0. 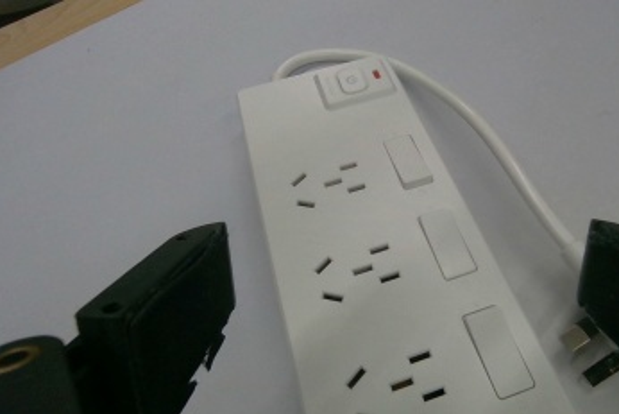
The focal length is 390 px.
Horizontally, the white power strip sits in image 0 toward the right.
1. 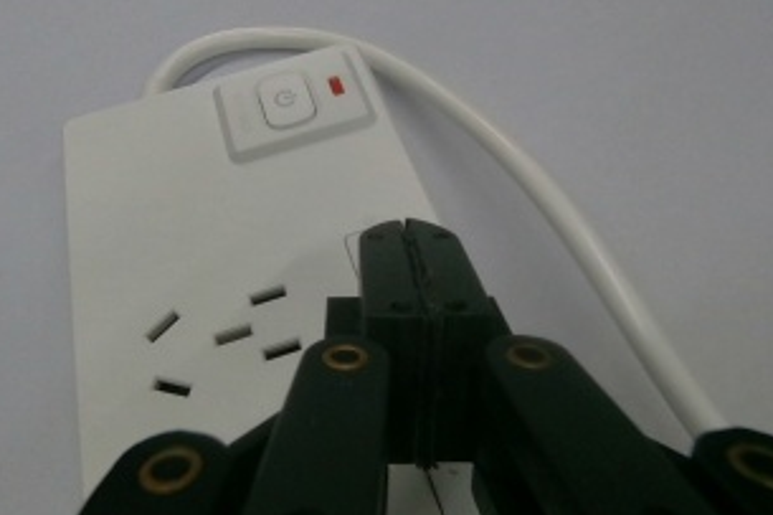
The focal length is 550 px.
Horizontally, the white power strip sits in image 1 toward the left.
